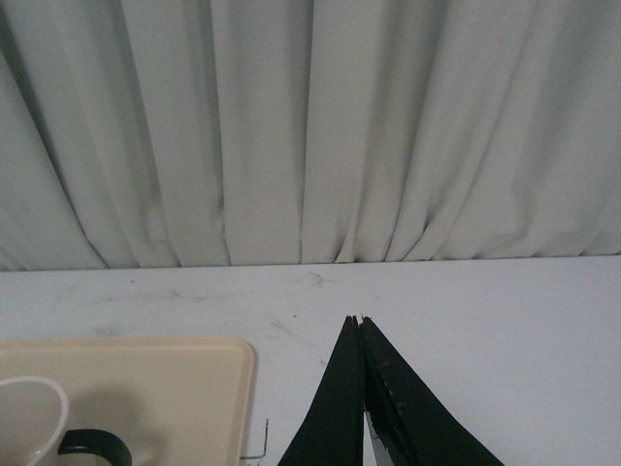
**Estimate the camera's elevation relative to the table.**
13.4in

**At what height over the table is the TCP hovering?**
10.5in

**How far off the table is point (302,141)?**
7.7in

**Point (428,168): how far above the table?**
6.5in

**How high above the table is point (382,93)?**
9.7in

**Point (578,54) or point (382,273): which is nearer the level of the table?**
Point (382,273)

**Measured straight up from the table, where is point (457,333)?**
0.0in

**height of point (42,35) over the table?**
12.0in

